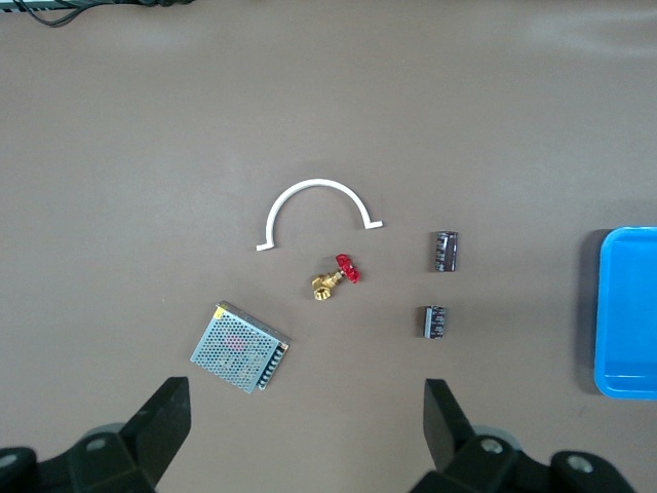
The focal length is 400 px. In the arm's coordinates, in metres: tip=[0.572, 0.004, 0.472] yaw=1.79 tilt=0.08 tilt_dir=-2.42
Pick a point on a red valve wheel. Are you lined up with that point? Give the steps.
Red valve wheel: at (347, 267)
Where the gripper would land: (336, 284)
Offset right in the picture: about 0.017 m
Offset up in the picture: about 0.028 m
Picture right, in the arm's axes = (cos(yaw), sin(yaw)) = (cos(1.79), sin(1.79)) = (-0.217, 0.976)
Picture up, in the arm's axes = (-sin(yaw), cos(yaw)) = (-0.976, -0.217)
Move = offset right * picture right + offset up * picture up = 0.017 * (-0.217, 0.976) + 0.028 * (-0.976, -0.217) = (-0.031, 0.011) m
Target = tip + move = (0.572, 0.004) + (-0.031, 0.011) = (0.541, 0.015) m
Distance to move = sqrt((-0.031)^2 + 0.011^2) = 0.033 m
Lined up (within 0.02 m)? 0.033 >= 0.02, so no
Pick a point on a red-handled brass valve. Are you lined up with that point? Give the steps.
Red-handled brass valve: at (322, 282)
Where the gripper would land: (336, 284)
Offset right in the picture: about -0.022 m
Offset up in the picture: about 0.004 m
Picture right, in the arm's axes = (cos(yaw), sin(yaw)) = (cos(1.79), sin(1.79)) = (-0.217, 0.976)
Picture up, in the arm's axes = (-sin(yaw), cos(yaw)) = (-0.976, -0.217)
Move = offset right * picture right + offset up * picture up = -0.022 * (-0.217, 0.976) + 0.004 * (-0.976, -0.217) = (0.001, -0.022) m
Target = tip + move = (0.572, 0.004) + (0.001, -0.022) = (0.573, -0.018) m
Distance to move = sqrt(0.001^2 + (-0.022)^2) = 0.022 m
Lined up (within 0.02 m)? 0.022 >= 0.02, so no
